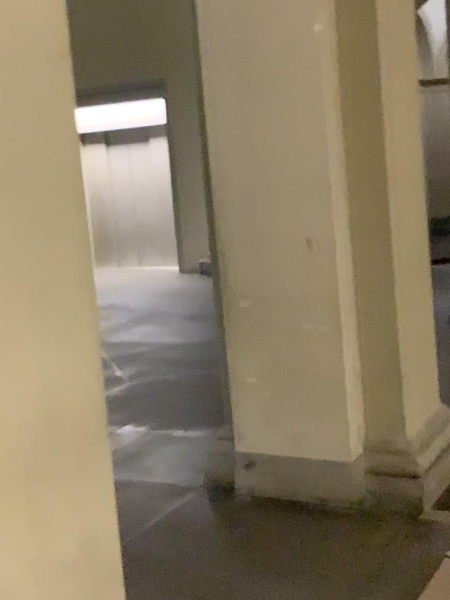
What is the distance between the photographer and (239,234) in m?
4.13

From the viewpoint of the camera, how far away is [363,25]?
13.0 ft

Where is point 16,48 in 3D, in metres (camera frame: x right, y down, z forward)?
(-0.43, -0.52, 1.96)

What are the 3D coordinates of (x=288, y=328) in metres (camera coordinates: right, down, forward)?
(0.27, 0.12, 4.14)

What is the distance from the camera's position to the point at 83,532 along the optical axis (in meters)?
2.16

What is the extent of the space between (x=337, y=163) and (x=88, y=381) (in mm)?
2106

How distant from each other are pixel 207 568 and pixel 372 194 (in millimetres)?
1701

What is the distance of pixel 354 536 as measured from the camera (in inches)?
152

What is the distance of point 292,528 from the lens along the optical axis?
158 inches

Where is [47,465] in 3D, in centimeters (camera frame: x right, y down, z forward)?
(-38, 35, 206)

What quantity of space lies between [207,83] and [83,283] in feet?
7.06

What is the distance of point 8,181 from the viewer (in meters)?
1.95

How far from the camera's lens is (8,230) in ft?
6.39

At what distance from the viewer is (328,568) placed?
11.8 ft

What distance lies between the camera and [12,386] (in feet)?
6.42
